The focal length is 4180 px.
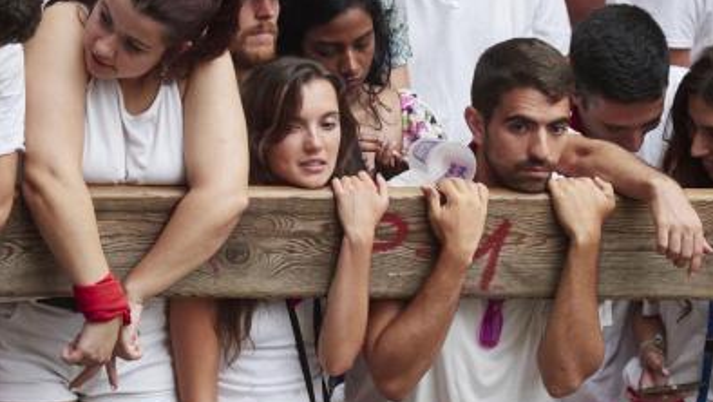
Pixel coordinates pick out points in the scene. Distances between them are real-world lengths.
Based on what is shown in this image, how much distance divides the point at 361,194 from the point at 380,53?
2.10m

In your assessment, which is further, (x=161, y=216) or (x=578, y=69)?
(x=578, y=69)

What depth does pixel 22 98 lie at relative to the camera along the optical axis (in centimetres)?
818

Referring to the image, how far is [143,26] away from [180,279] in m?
0.52

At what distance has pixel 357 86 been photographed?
33.4 ft

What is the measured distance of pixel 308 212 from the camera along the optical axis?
8.37 m

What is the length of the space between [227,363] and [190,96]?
65 cm

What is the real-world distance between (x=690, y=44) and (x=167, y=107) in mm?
4218

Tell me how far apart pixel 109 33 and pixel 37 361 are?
80cm

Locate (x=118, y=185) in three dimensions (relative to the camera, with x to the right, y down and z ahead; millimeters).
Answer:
(-484, -31, 8507)

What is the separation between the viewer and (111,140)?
27.9ft

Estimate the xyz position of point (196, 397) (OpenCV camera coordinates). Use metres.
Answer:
(-0.33, 0.40, 8.57)

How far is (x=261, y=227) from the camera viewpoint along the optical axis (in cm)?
838

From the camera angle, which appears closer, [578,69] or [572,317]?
[572,317]

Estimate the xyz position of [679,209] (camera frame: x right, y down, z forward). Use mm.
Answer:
(653, 16, 8455)

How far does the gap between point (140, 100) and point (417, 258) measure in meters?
0.65

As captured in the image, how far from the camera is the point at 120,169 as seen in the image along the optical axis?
853 cm

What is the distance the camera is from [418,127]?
1044 cm

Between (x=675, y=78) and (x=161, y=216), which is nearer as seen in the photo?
(x=161, y=216)

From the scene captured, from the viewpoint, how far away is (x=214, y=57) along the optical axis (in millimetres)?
8502

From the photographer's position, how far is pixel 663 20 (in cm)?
1241
